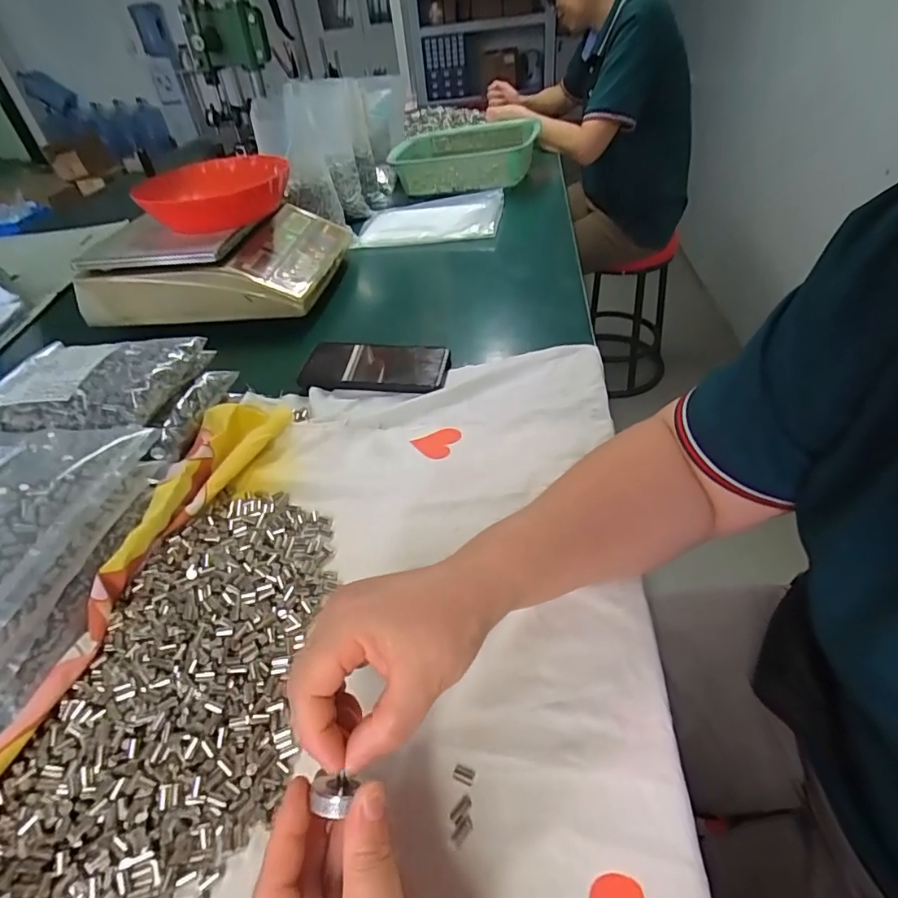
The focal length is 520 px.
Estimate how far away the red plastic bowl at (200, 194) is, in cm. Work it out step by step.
Opposite edges: (131, 197), (289, 165)
Actual size ≈ 23.1 cm
Apparent size = √((289 - 131)² + (197 - 165)²) = 161 px
Depth = focal length × actual size / apparent size = 520 × 23.1 / 161 = 74.6 cm
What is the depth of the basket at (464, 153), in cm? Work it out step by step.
Opposite edges: (387, 161), (535, 145)
Actual size ≈ 30.7 cm
Apparent size = √((535 - 387)² + (161 - 145)²) = 149 px
Depth = focal length × actual size / apparent size = 520 × 30.7 / 149 = 107.1 cm
